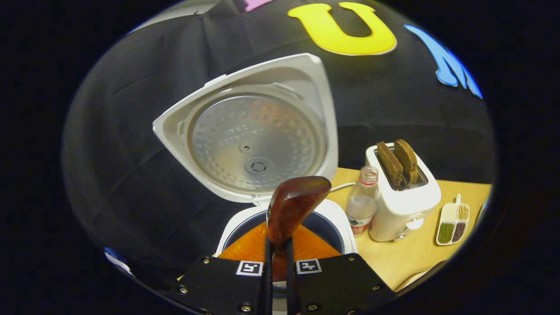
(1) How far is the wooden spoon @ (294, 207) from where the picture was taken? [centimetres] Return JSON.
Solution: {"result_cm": 7.4}
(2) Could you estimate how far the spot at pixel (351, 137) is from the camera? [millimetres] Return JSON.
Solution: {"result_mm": 456}
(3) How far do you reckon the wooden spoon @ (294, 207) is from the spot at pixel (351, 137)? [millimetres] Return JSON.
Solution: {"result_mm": 462}
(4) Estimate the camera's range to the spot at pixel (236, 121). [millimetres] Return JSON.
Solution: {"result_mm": 144}
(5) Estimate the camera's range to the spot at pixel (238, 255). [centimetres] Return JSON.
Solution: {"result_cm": 7.4}
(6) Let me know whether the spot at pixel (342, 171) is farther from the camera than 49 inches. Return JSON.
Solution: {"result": false}
